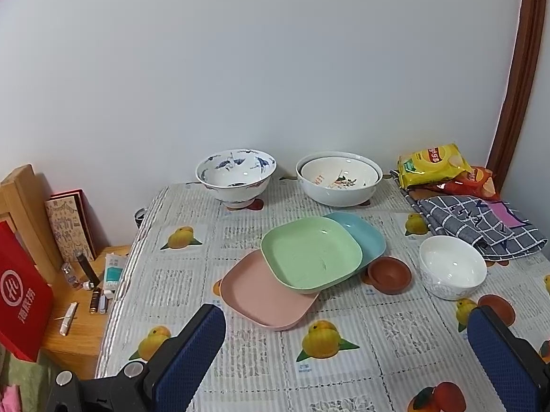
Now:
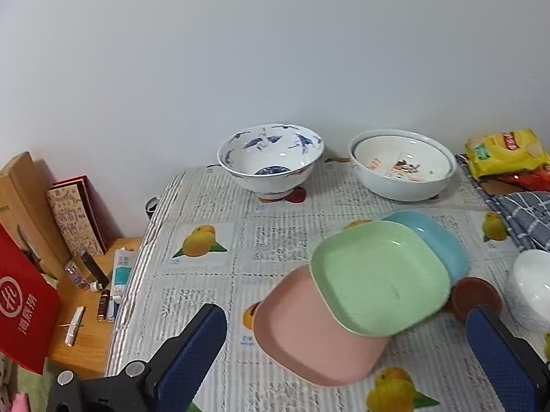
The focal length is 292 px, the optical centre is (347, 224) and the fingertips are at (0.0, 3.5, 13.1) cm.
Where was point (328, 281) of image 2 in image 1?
[274, 258]
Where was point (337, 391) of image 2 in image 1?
[280, 335]
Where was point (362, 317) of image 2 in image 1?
[297, 280]
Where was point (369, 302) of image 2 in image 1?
[303, 271]
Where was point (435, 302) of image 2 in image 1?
[351, 269]
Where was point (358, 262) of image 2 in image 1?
[296, 245]
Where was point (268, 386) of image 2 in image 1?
[229, 333]
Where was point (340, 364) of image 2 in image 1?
[282, 315]
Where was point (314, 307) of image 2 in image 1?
[265, 278]
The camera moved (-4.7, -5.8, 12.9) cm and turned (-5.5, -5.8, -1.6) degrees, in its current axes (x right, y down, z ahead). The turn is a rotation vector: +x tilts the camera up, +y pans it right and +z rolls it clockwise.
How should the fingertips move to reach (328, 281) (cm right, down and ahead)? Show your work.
Same point in image 1: (274, 258)
Lens distortion: small
Without the rotation = (274, 258) rotated by (5.5, 5.8, 1.6) degrees = (305, 228)
Parallax in y = 228 - 281 = -53 px
Pixels from centre = 228 - 224 = 4 px
Depth = (focal length · move down - pixels from centre · move ahead) / parallax = (292 · (-5.8) - 4 · 12.9) / (-53) = (-1693.6 - 51.6) / (-53) = -1745.2 / (-53) = 32.9 cm
Right of the camera = (x - centre x) · depth / focal length = (328 - 347) · 32.9 / 292 = -2.1 cm
Down from the camera = (y - centre y) · depth / focal length = (281 - 224) · 32.9 / 292 = 6.4 cm
Offset = (right, down, depth) - fingertips = (-2.1, 6.4, 32.9) - (0.0, 3.5, 13.1) = (-2.1, 2.9, 19.8) cm
Would the fingertips close on that exact spot? no
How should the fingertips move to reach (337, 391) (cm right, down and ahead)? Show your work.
Same point in image 1: (280, 335)
Lens distortion: too large to triangulate
Depth by eye ≈ 26.4 cm
Right of the camera ≈ -1.0 cm
Down from the camera ≈ 17.2 cm
Offset = (right, down, depth) - fingertips = (-1.0, 17.2, 26.4) - (0.0, 3.5, 13.1) = (-1.0, 13.7, 13.3) cm
Would the fingertips close on that exact spot? no
